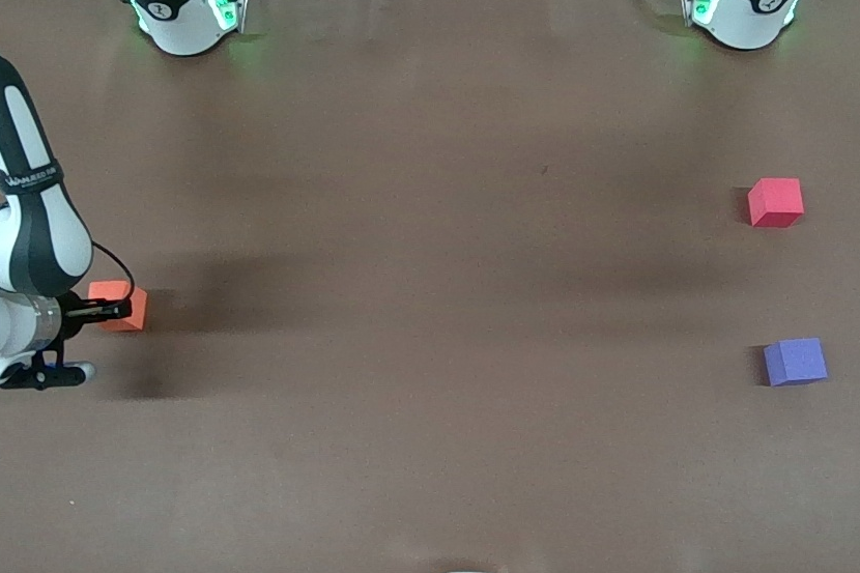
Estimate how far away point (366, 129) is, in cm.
123.1
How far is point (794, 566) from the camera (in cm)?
96.6
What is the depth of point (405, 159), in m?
1.206
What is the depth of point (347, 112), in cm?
124.0
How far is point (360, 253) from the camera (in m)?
1.147
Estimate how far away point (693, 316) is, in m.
1.095
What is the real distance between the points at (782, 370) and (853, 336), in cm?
15.5
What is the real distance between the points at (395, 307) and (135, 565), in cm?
52.7
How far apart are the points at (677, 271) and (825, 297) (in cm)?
23.8
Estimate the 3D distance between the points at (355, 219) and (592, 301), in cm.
42.1
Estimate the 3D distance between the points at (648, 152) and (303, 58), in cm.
66.1
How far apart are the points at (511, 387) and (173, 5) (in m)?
0.874
